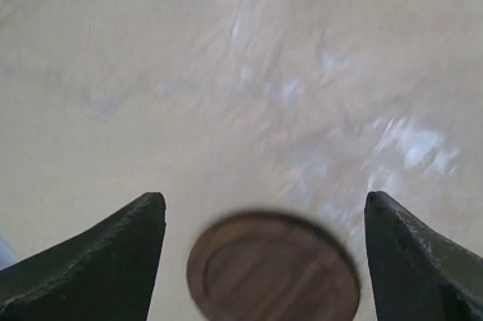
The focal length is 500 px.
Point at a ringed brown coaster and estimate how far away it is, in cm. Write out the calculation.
Position in the image: (273, 279)
Edges: (190, 253), (357, 308)
Span in pixels = sqrt((357 - 190)^2 + (308 - 253)^2) = 176 px
Actual span ≈ 8.8 cm
Depth = focal length * actual span / span in pixels = 500 * 8.8 / 176 = 25.0 cm
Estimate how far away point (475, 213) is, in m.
0.225
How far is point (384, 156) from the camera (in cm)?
22.1
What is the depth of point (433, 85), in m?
0.204
